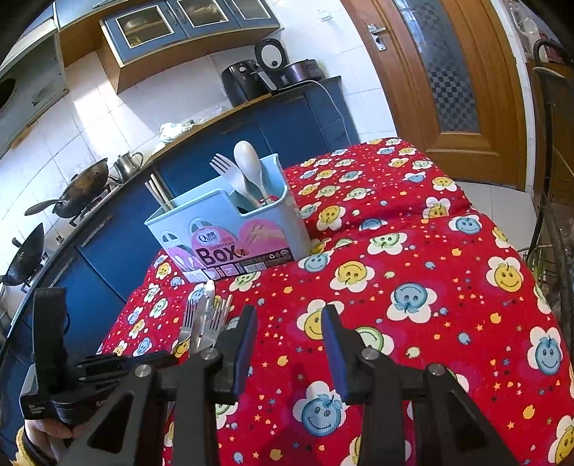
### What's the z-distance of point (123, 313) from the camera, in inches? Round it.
13 inches

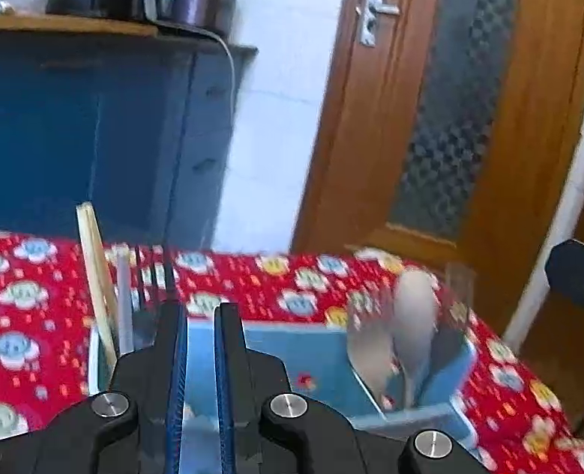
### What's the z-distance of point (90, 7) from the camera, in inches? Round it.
36 inches

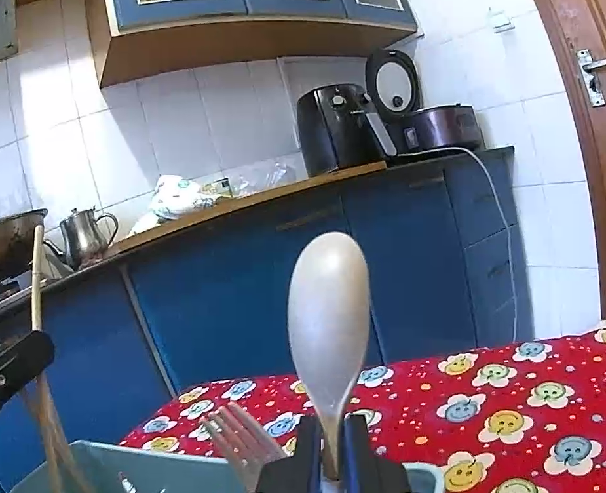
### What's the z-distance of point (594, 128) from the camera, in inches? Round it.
37 inches

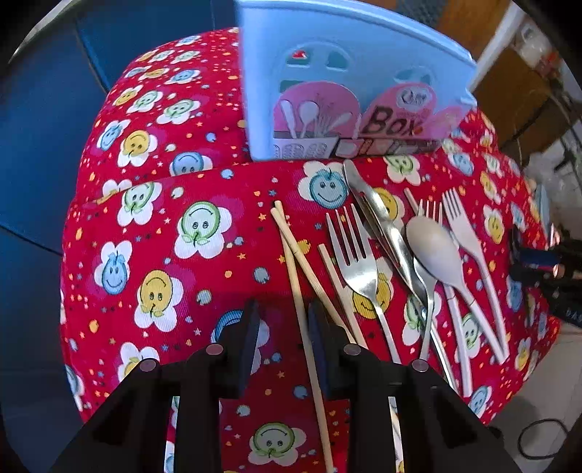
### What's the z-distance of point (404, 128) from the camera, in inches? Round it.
5 inches

